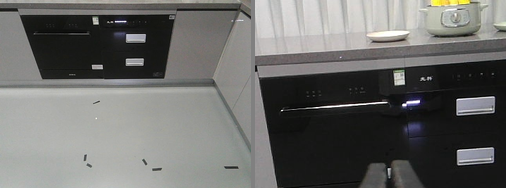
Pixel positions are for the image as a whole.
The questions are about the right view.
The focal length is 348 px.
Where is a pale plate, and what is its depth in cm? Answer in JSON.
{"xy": [388, 35], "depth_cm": 164.1}
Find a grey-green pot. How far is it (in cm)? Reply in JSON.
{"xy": [453, 20], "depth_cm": 146.7}
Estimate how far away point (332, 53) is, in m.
1.38
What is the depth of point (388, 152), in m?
1.52
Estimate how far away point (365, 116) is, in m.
1.47
